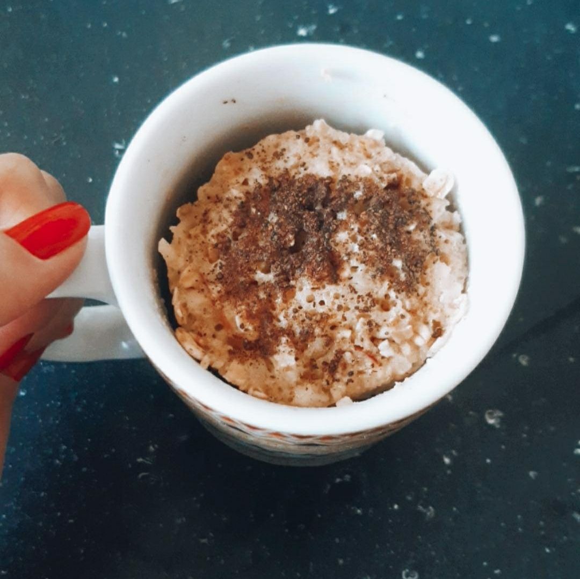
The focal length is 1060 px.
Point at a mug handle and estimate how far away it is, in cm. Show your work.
Position in the image: (93, 319)
Opposite edges: (92, 226), (94, 360)
Span in the image = √((94 - 92)² + (360 - 226)²) = 134 px
Real span ≈ 3.3 cm
Distance from the camera = focal length × real span / span in the image = 1060 × 3.3 / 134 = 26.1 cm
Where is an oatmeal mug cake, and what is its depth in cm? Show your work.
Position in the image: (317, 268)
Opposite edges: (173, 296), (463, 238)
Span in the image = √((463 - 173)² + (296 - 238)²) = 296 px
Real span ≈ 6.5 cm
Distance from the camera = focal length × real span / span in the image = 1060 × 6.5 / 296 = 23.3 cm
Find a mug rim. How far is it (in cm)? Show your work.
Position in the image: (276, 411)
Opposite edges: (125, 156), (453, 388)
Span in the image = √((453 - 125)² + (388 - 156)²) = 402 px
Real span ≈ 8.0 cm
Distance from the camera = focal length × real span / span in the image = 1060 × 8.0 / 402 = 21.1 cm
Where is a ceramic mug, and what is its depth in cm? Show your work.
Position in the image: (239, 124)
Opposite edges: (44, 357), (497, 145)
Span in the image = √((497 - 44)² + (357 - 145)²) = 500 px
Real span ≈ 10.9 cm
Distance from the camera = focal length × real span / span in the image = 1060 × 10.9 / 500 = 23.1 cm
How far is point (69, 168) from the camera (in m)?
0.304
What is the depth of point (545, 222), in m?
0.300
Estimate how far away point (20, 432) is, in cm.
28.2
